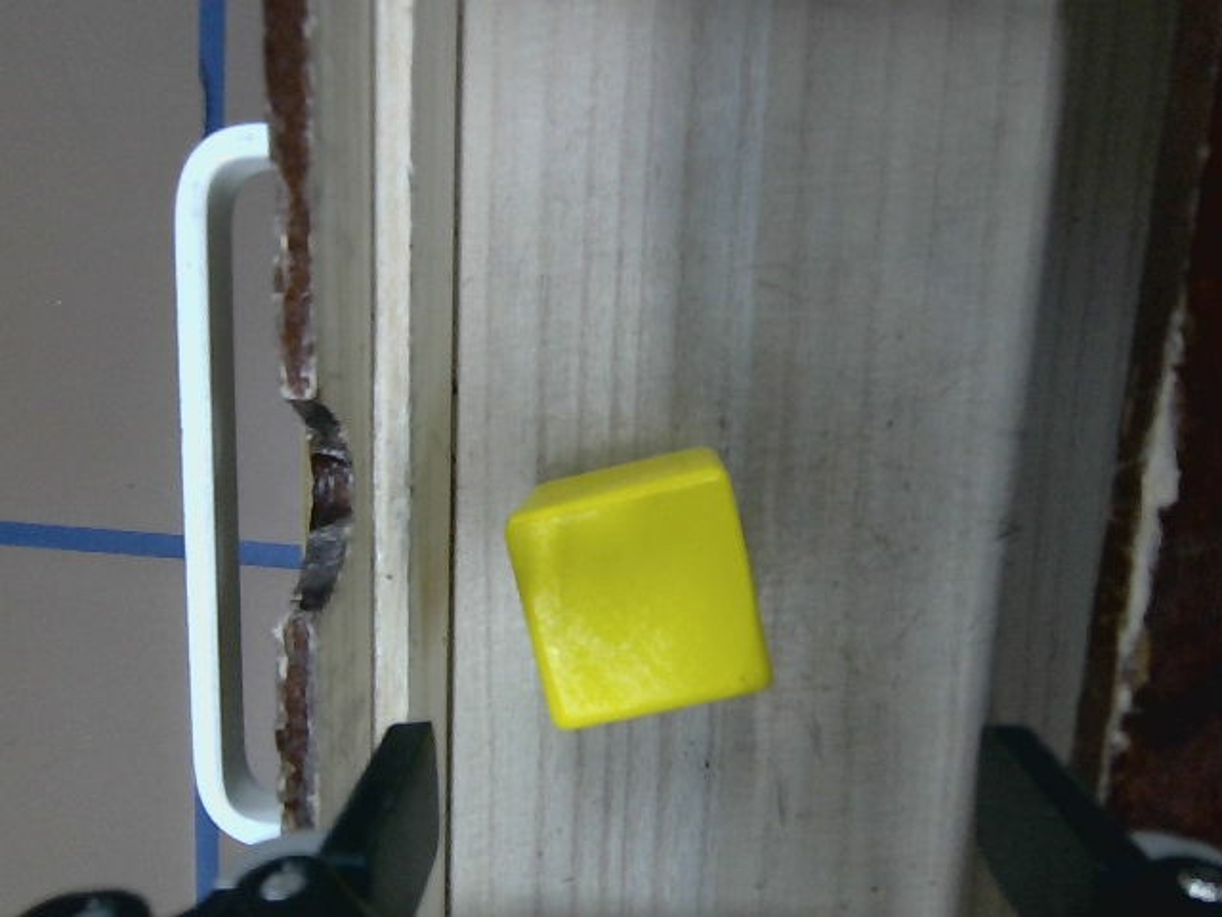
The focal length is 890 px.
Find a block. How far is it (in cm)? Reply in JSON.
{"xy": [640, 589], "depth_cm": 18.8}
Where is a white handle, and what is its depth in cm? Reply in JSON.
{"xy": [212, 499], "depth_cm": 20.5}
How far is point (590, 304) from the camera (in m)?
0.230
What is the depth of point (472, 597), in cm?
24.1
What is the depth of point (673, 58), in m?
0.220
